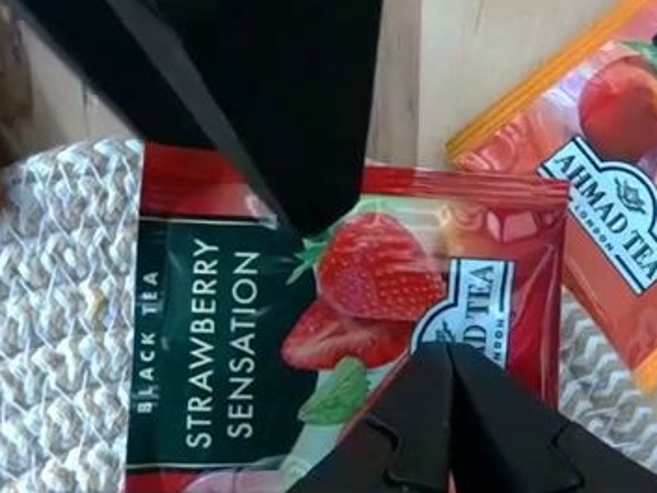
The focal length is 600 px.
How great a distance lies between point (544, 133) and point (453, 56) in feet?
0.073

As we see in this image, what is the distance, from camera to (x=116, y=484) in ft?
0.343

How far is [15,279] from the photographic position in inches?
4.22

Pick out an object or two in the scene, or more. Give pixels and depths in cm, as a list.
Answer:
- strawberry sachet (283, 350): 10.2 cm

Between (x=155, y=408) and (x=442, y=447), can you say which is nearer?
(x=442, y=447)

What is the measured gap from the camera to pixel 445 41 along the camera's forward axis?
112 millimetres

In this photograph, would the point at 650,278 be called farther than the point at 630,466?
Yes

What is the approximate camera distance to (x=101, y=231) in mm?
108

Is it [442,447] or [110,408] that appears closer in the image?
[442,447]

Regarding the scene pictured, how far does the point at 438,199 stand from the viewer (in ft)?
0.340

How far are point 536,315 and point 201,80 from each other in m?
0.065

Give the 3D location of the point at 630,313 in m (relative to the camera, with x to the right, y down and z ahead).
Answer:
(0.056, 0.012, 0.106)

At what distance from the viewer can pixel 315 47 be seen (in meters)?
0.087

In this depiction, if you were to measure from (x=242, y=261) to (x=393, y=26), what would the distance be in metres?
0.051

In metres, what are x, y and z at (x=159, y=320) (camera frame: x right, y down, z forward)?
(-0.027, 0.012, 0.102)

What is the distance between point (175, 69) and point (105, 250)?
37 mm

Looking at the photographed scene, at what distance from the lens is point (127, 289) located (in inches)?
4.22

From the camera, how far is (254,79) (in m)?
0.085
